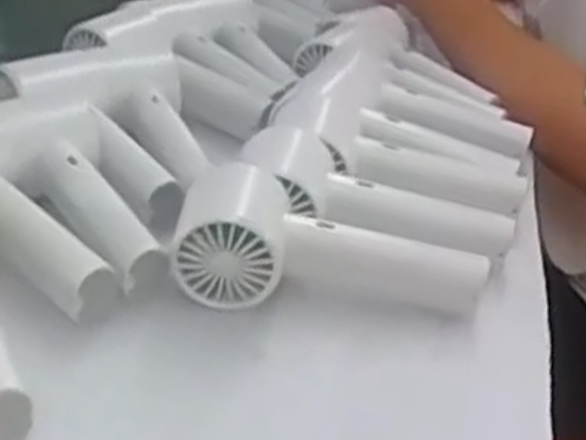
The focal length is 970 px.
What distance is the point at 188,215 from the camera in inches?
20.82

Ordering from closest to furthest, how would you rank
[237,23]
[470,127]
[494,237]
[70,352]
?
[70,352]
[494,237]
[470,127]
[237,23]

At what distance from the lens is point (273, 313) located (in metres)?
0.478

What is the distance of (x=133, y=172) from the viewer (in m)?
0.532

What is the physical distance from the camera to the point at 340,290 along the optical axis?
0.494m

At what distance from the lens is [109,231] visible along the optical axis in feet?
1.592

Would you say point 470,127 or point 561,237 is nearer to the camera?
point 470,127

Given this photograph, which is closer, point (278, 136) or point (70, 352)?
point (70, 352)

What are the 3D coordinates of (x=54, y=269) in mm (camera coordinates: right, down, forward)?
(-113, 23, 463)

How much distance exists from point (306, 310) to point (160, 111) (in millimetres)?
173

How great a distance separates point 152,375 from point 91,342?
0.033 metres

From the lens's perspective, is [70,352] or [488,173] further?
[488,173]

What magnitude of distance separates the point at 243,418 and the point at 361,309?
0.275 ft

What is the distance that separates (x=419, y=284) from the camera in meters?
0.493

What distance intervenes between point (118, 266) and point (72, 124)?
109 millimetres

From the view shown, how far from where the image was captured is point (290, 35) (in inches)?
29.40

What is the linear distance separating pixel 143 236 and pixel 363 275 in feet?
0.365

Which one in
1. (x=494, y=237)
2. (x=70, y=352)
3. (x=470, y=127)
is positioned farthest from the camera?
(x=470, y=127)

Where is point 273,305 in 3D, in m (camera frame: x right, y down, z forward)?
(-0.010, 0.042, 0.481)

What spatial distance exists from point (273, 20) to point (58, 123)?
272 mm

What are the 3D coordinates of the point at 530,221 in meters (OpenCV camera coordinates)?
(0.144, 0.001, 0.583)

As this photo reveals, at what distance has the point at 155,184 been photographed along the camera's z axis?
526 mm

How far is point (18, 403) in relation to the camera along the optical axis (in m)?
0.368
